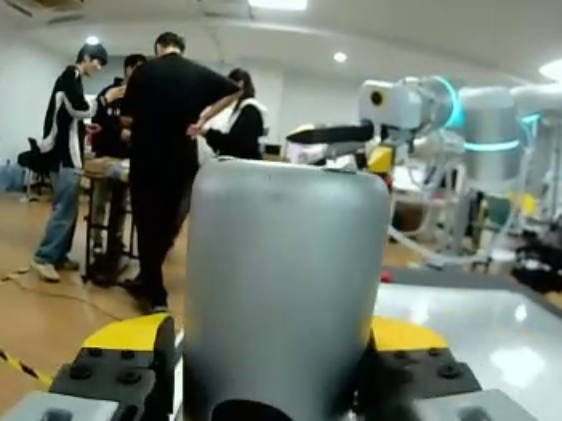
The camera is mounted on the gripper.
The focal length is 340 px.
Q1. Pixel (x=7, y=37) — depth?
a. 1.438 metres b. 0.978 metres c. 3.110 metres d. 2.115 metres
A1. c

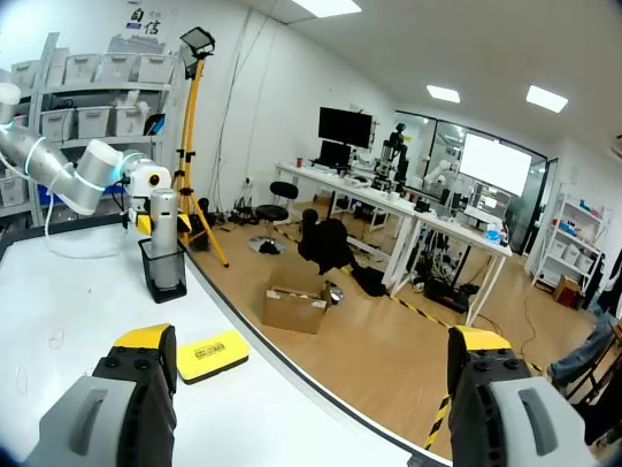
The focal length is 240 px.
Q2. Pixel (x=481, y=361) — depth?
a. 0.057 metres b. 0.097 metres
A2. a

